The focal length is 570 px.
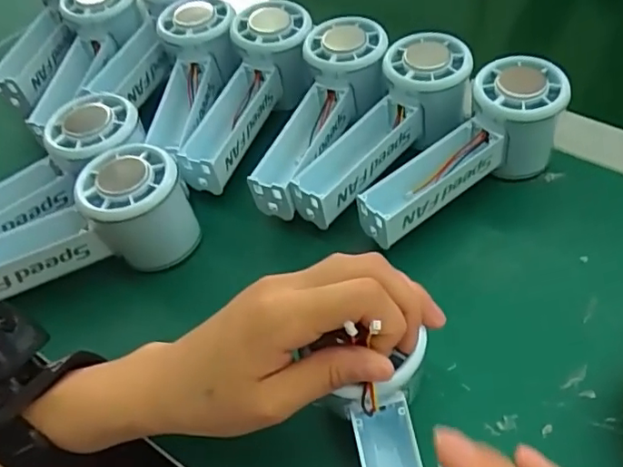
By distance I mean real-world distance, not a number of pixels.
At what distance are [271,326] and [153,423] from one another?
74 millimetres

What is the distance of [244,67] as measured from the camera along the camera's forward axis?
1.389ft

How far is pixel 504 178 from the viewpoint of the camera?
372mm

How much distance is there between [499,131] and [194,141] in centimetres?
19.1

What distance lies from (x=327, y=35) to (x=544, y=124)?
6.26 inches

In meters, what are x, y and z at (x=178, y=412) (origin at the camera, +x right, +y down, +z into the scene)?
(-0.055, 0.075, 0.244)

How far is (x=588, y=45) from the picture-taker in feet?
3.141

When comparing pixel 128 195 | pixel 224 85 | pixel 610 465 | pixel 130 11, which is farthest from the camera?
pixel 130 11

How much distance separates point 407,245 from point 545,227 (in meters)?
0.102

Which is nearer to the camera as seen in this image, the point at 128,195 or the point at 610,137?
the point at 128,195

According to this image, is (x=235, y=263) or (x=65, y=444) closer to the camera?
(x=65, y=444)

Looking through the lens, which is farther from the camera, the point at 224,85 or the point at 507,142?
the point at 224,85

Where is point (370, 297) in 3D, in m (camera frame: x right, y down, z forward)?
(0.024, 0.025, 0.220)

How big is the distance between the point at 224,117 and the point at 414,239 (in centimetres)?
15.8

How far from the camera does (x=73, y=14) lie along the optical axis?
472mm

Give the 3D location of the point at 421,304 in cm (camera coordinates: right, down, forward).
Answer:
(4.8, 3.1, 24.4)

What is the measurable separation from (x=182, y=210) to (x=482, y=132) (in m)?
0.193

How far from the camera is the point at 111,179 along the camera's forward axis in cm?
35.4

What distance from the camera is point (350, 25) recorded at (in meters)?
0.407

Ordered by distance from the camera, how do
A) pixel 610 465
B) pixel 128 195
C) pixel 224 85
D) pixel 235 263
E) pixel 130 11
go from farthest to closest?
pixel 130 11 > pixel 224 85 > pixel 235 263 > pixel 128 195 > pixel 610 465

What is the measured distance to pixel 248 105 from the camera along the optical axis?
41.4cm

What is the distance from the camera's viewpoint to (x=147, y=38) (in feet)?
1.573

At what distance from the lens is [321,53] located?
15.41 inches
